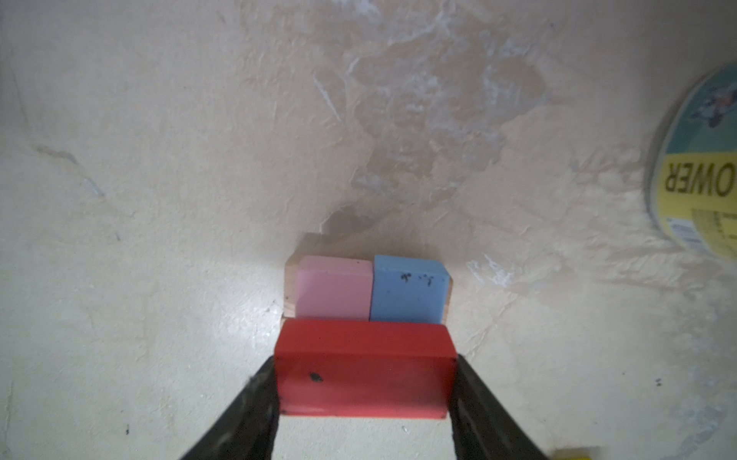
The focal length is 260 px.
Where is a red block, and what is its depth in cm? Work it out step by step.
Pixel: (351, 368)
Edge pixels: (275, 366), (455, 371)
Apparent size = √((455 - 275)² + (371 - 366)²) = 180 px
Actual size ≈ 6.0 cm
Depth = focal length · actual size / apparent size = 260 · 6.0 / 180 = 8.7 cm
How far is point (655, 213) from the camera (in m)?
0.12
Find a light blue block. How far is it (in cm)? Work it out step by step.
Pixel: (410, 281)
Edge pixels: (373, 287), (447, 293)
Apparent size = √((447 - 373)² + (293 - 287)²) = 74 px
Actual size ≈ 2.9 cm
Depth = focal length · actual size / apparent size = 260 · 2.9 / 74 = 10.2 cm
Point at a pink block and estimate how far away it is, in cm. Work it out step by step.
Pixel: (334, 281)
Edge pixels: (296, 286), (371, 289)
Apparent size = √((371 - 296)² + (289 - 286)²) = 75 px
Actual size ≈ 2.9 cm
Depth = focal length · actual size / apparent size = 260 · 2.9 / 75 = 10.1 cm
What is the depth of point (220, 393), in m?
0.14
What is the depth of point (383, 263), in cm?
10.4
